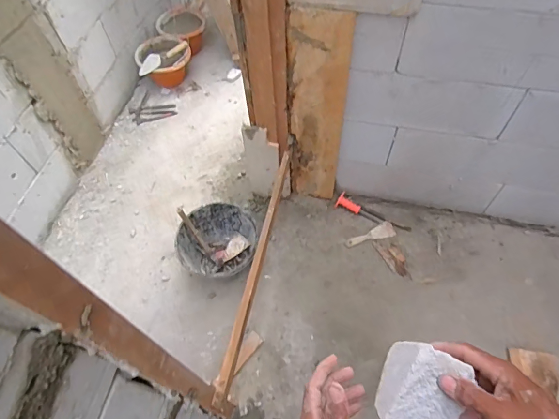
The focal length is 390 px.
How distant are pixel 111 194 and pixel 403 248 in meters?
1.221

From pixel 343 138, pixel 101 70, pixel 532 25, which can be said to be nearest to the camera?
pixel 532 25

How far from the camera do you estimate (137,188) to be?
5.454 feet

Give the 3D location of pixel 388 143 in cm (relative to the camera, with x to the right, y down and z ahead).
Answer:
(37.0, -22.5, 132.4)

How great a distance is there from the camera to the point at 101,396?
460mm

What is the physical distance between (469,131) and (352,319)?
73.9cm

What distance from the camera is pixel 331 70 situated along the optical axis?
1.093m

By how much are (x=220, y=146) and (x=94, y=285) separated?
788 mm

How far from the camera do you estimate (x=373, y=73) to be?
108.5 centimetres

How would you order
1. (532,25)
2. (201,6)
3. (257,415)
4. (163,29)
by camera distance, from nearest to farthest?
1. (532,25)
2. (257,415)
3. (163,29)
4. (201,6)

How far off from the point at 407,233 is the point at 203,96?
3.947 ft

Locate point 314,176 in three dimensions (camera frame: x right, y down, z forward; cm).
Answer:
(14.0, -13.0, 154.6)

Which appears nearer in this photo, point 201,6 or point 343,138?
point 343,138

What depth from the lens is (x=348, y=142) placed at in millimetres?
1362

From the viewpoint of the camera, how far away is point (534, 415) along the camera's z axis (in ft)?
1.192

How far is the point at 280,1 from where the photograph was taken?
94.0 cm

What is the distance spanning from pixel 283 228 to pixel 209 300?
397mm

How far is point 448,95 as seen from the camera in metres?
1.121

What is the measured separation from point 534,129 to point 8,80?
1.654 meters

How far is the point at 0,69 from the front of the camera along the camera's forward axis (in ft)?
4.018

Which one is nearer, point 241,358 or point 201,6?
point 241,358

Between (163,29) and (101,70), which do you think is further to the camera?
(163,29)

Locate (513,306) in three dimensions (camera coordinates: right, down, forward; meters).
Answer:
(0.813, 0.338, 1.352)
